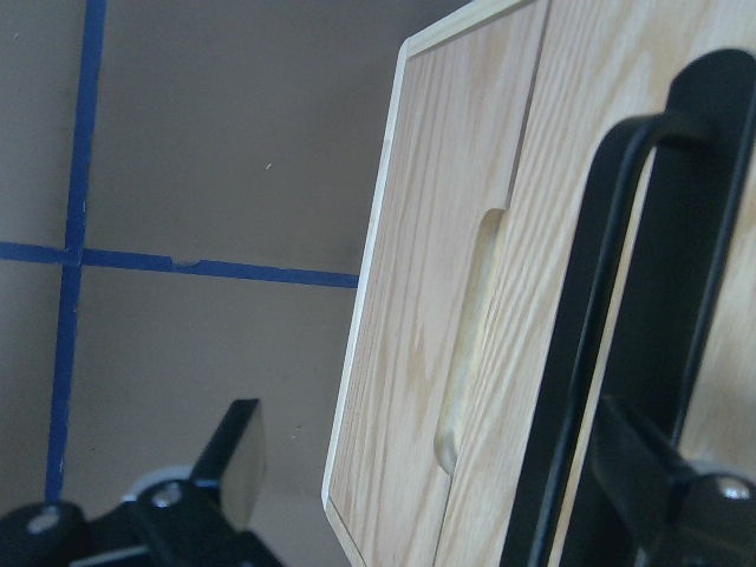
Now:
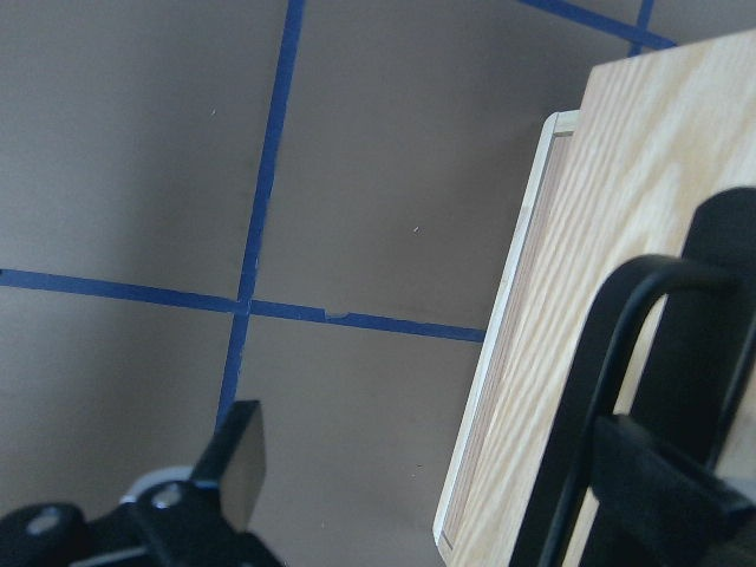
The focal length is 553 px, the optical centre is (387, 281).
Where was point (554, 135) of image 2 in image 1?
[407, 60]
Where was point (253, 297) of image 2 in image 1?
[83, 245]
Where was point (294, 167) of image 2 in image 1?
[119, 97]
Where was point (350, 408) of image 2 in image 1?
[212, 366]
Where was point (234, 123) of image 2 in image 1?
[42, 47]
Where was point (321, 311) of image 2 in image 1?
[168, 259]
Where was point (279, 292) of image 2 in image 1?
[115, 239]
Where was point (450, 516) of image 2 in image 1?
[335, 478]
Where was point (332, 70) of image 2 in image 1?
out of view
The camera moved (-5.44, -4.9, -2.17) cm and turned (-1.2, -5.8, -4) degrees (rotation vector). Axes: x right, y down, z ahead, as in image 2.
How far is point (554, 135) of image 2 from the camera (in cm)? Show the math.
Same point in image 1: (407, 60)
Lens distortion: small
With the camera's turn undone = (407, 60) rotated by (1.2, 5.8, 4) degrees = (480, 48)
Disparity in y = 48 − 135 = -87 px
Pixels from centre = 48 − 281 = -233 px
Depth = (focal length × move down − pixels from centre × move ahead) ÷ disparity = (553 × (-4.9) − (-233) × (-2.17)) ÷ (-87) = (-2709.7 − 505.61) ÷ (-87) = -3215.31 ÷ (-87) = 37.0 cm
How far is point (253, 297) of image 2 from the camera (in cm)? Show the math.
Same point in image 1: (83, 245)
Lens distortion: small
With the camera's turn undone = (83, 245) rotated by (1.2, 5.8, 4) degrees = (155, 217)
Disparity in x = 155 − 253 = -98 px
Pixels from centre = 155 − 387 = -232 px
Depth = (focal length × move right − pixels from centre × move ahead) ÷ disparity = (553 × (-5.44) − (-232) × (-2.17)) ÷ (-98) = (-3008.32 − 503.44) ÷ (-98) = -3511.76 ÷ (-98) = 35.8 cm
